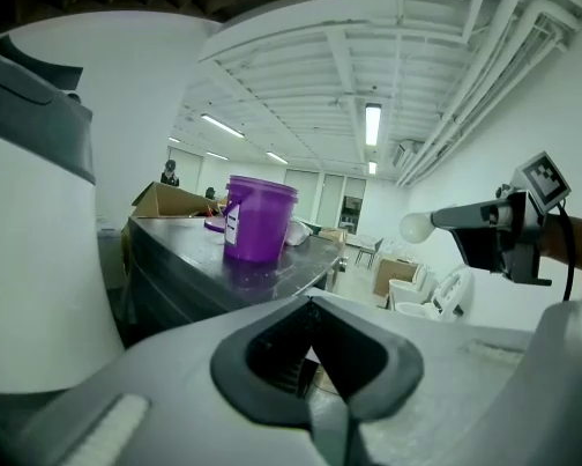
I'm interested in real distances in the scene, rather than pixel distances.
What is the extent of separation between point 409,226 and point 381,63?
2092mm

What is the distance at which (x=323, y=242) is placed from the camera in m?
0.682

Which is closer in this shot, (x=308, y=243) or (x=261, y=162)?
(x=308, y=243)

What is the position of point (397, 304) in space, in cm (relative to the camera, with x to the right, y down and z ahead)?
(115.1, 82.1, 167.8)

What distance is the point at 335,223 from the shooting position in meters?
4.675

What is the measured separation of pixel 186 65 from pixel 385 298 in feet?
12.621

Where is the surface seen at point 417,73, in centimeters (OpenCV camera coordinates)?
(128.9, -161.9, 107.6)

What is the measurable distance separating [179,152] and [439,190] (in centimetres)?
586.6

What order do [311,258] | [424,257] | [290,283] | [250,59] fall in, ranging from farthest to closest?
[424,257], [250,59], [311,258], [290,283]

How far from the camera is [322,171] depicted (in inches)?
182.32

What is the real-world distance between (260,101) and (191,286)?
3183 millimetres

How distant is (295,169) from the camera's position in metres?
4.847

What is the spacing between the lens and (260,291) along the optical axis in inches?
9.90

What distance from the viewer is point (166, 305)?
1.074 ft

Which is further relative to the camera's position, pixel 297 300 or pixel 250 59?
pixel 250 59

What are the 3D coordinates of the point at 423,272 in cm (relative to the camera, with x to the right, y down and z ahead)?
(181.6, 59.8, 204.3)

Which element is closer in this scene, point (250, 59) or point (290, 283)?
point (290, 283)

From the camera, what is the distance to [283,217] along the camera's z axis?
367 mm

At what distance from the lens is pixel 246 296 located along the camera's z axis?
23.1cm

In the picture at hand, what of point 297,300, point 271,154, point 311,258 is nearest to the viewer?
point 297,300

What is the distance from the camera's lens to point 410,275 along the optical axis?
2424 mm

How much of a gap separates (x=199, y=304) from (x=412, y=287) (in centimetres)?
278.1

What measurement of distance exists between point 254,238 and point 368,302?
8.691ft
